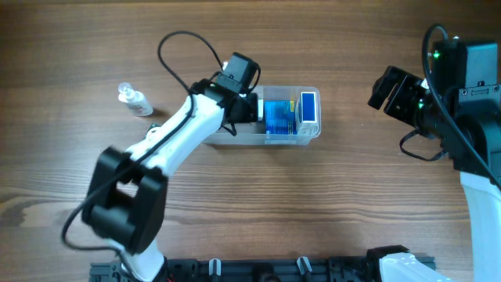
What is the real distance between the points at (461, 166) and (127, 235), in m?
0.407
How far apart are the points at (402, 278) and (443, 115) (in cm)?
31.4
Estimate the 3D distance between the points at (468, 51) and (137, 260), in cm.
53.4
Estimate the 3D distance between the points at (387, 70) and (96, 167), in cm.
42.9
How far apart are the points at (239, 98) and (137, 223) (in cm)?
36.1
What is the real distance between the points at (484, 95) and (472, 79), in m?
0.025
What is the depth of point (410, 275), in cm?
57.9
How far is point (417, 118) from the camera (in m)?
0.488
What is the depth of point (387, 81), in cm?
53.5
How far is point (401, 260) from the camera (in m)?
0.646
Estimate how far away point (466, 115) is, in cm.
37.1
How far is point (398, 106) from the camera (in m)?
0.526
